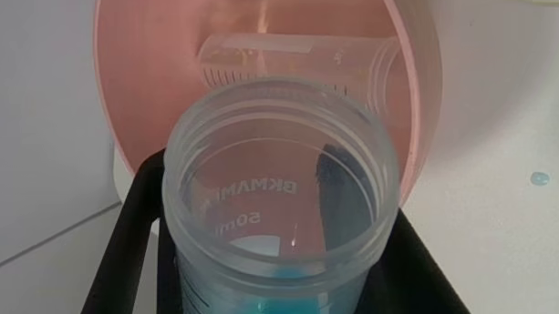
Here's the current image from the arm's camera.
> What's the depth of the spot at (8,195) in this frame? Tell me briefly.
The camera sees the spot at (8,195) at a depth of 13.2 in.
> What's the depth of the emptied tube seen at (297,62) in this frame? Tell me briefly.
The camera sees the emptied tube seen at (297,62) at a depth of 9.1 in.
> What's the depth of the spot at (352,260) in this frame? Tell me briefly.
The camera sees the spot at (352,260) at a depth of 3.5 in.
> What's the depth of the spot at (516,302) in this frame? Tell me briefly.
The camera sees the spot at (516,302) at a depth of 10.8 in.
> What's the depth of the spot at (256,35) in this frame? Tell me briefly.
The camera sees the spot at (256,35) at a depth of 10.0 in.
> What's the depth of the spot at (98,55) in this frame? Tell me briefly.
The camera sees the spot at (98,55) at a depth of 9.9 in.
